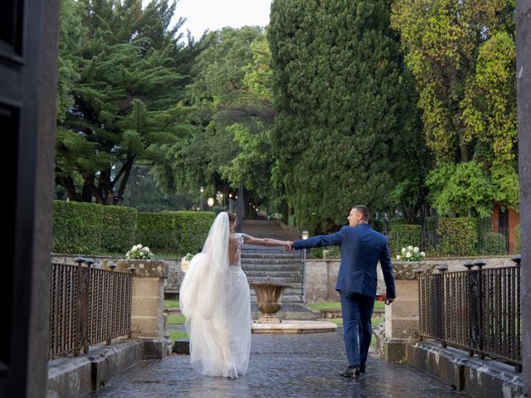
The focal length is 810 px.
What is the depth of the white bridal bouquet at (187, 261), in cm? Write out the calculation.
Edges: (190, 252), (181, 271)
True span ≈ 37.5 cm
Span in pixels = √((190 - 181)² + (271 - 252)²) = 21 px
Distance from the camera = focal length · true span / span in pixels = 810 · 37.5 / 21 = 1446.4 cm
